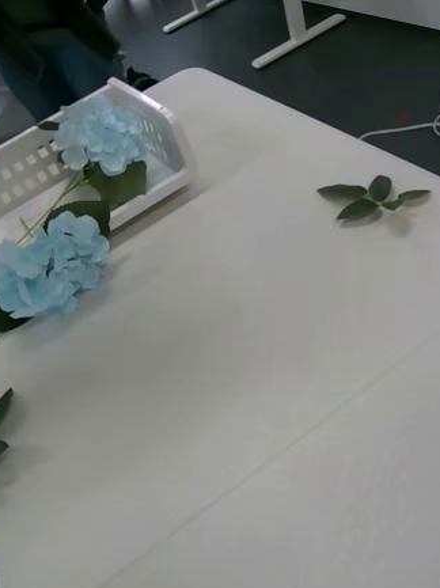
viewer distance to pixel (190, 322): 66.4 centimeters
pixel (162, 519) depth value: 50.5 centimeters
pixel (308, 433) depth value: 52.1 centimeters
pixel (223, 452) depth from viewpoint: 53.3 centimeters
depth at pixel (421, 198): 69.2 centimeters
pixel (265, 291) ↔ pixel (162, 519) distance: 29.0 centimeters
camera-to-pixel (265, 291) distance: 66.3 centimeters
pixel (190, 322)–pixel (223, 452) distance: 18.4 centimeters
